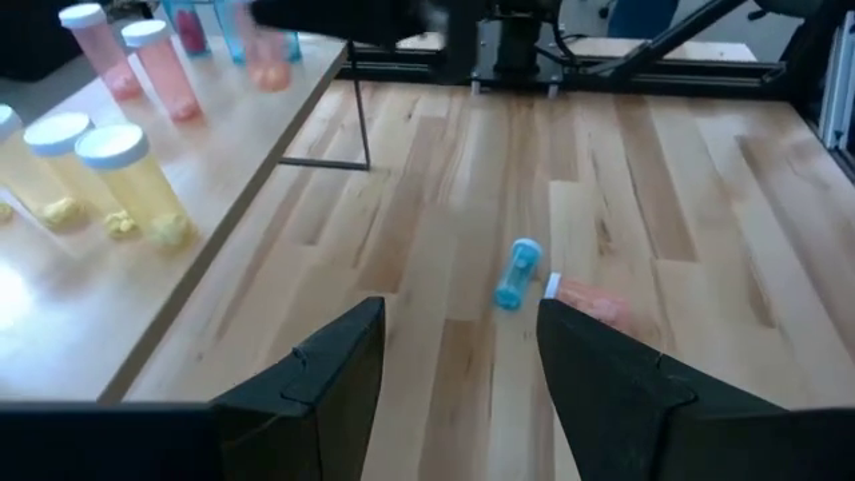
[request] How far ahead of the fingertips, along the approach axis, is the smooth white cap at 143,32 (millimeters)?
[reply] I'd say 204 mm.
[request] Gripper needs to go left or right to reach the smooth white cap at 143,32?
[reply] Left, that's it.
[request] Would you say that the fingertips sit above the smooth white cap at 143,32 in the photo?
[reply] No.
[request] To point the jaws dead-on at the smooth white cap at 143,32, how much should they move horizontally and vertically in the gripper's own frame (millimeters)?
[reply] Move the gripper 193 mm left and 89 mm up.
